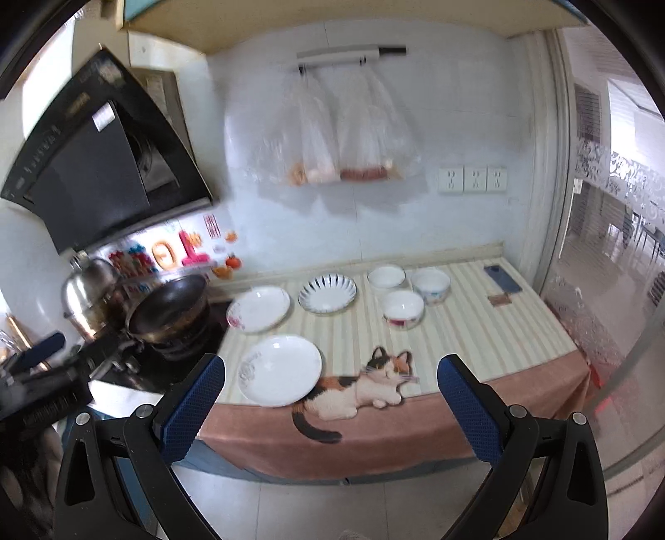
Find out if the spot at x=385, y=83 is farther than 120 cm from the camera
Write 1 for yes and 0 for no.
0
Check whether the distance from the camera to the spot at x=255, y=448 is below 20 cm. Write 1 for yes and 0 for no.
0
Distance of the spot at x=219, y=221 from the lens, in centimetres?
In camera coordinates, the spot at x=219, y=221 has a depth of 73.6 cm.
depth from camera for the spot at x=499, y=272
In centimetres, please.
The depth of the spot at x=499, y=272 is 70.6 cm.
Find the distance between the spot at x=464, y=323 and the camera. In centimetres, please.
The spot at x=464, y=323 lies at roughly 58.3 cm from the camera.
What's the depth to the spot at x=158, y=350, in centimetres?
The spot at x=158, y=350 appears at a camera distance of 60.4 cm.
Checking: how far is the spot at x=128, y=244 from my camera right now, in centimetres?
From the lens, the spot at x=128, y=244 is about 76.8 cm away.
